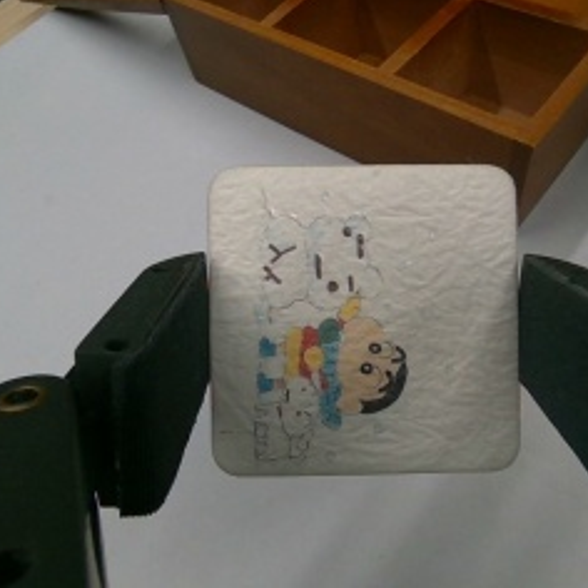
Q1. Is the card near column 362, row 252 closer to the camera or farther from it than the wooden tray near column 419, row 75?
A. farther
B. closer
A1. B. closer

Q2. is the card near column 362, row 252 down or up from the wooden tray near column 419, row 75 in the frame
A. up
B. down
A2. B. down

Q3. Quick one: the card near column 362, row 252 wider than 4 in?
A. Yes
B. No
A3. B. No

